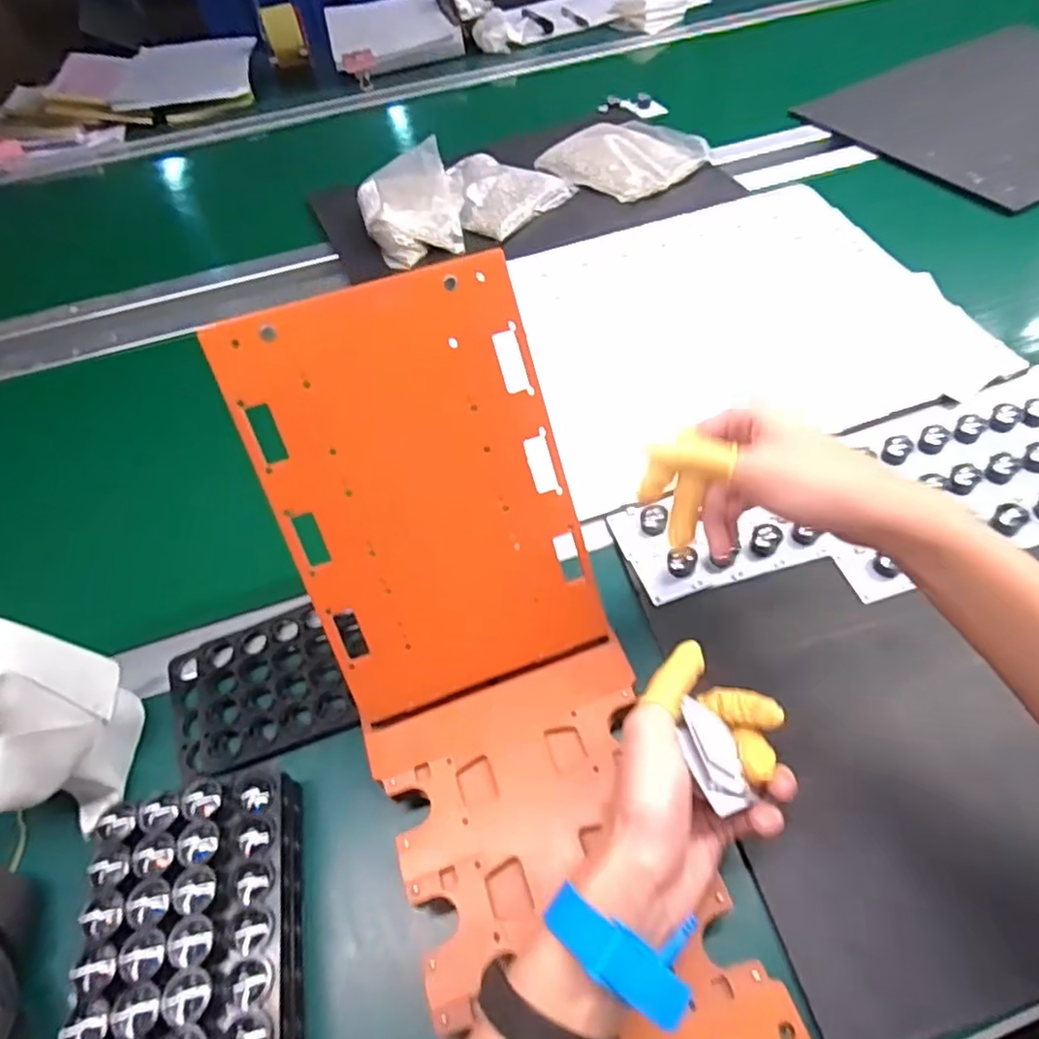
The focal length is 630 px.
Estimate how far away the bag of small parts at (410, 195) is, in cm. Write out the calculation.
Opposite edges: (416, 145), (463, 253)
True size ~ 14.3 cm
Size in pixels = sqrt((463 - 416)**2 + (253 - 145)**2) = 118 px
Distance from the camera = focal length * true size / size in pixels = 630 * 14.3 / 118 = 76.3 cm
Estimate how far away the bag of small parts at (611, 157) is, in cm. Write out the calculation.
Opposite edges: (534, 165), (710, 149)
True size ~ 22.7 cm
Size in pixels = sqrt((710 - 534)**2 + (165 - 149)**2) = 177 px
Distance from the camera = focal length * true size / size in pixels = 630 * 22.7 / 177 = 80.8 cm
